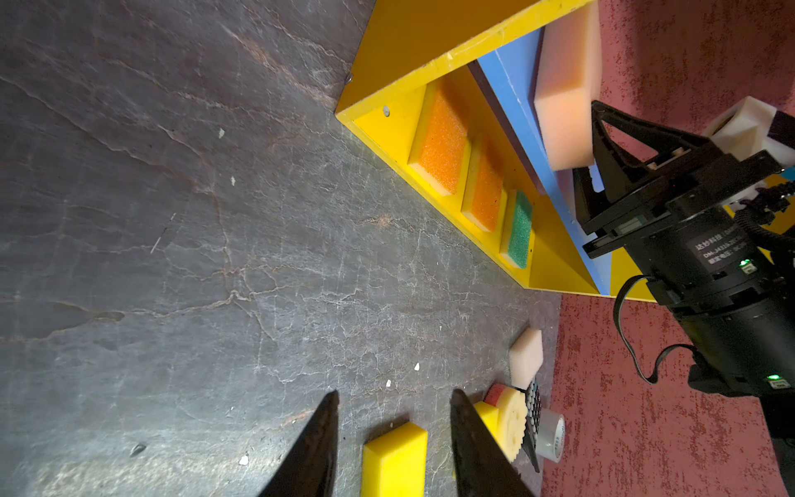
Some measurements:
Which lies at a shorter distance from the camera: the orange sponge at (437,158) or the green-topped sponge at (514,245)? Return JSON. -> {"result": "orange sponge"}
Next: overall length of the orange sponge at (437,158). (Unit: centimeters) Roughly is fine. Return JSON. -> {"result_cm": 11}
